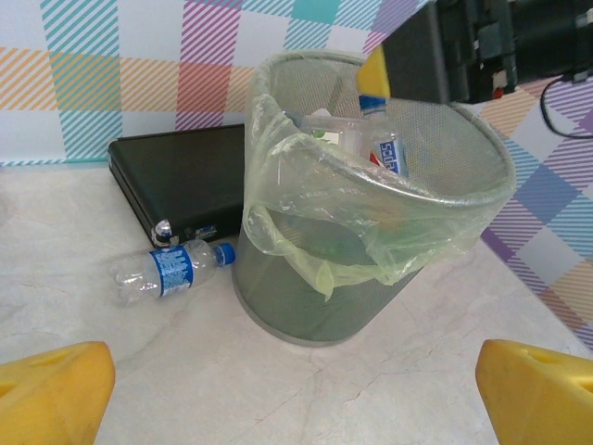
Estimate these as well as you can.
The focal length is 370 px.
- straight-line distance pixel (402, 107) to the blue-capped bottle near (171, 269): 350 millimetres
- the blue-capped bottle near (171, 269) camera distance: 432 millimetres
- pixel (206, 214) depth: 492 millimetres
- pixel (72, 378) depth (from camera): 77 millimetres
